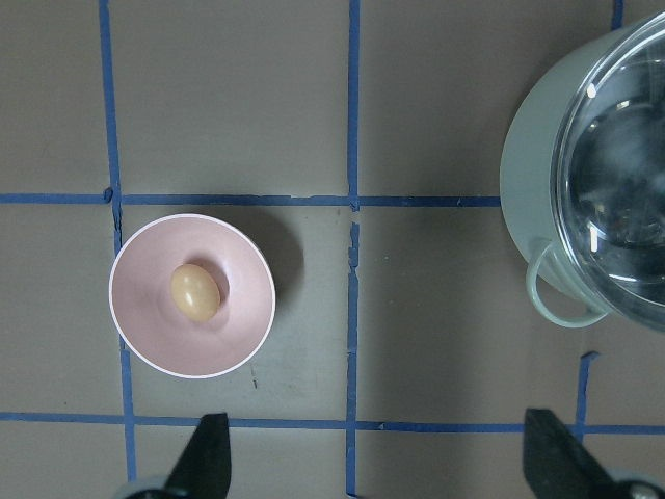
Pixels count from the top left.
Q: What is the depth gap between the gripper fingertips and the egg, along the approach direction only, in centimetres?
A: 29.6
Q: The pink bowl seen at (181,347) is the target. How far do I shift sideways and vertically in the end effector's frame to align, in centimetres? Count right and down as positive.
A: [-16.0, 6.7]
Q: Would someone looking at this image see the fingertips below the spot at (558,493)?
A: no
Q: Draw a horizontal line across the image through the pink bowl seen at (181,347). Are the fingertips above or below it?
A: below
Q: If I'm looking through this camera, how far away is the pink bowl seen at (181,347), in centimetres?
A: 46.1
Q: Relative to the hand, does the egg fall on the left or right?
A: left
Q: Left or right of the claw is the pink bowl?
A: left
